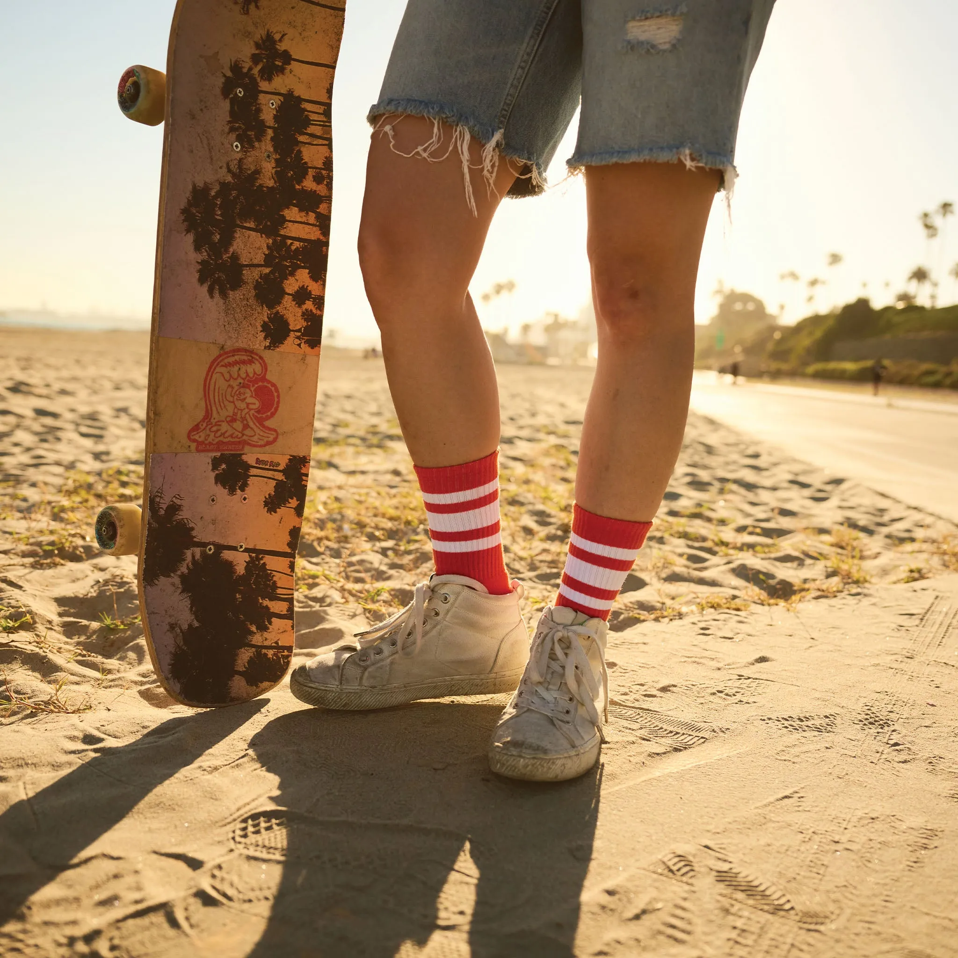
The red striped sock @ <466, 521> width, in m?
0.08
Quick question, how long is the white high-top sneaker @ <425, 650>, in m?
0.28
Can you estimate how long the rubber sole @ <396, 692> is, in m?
0.25
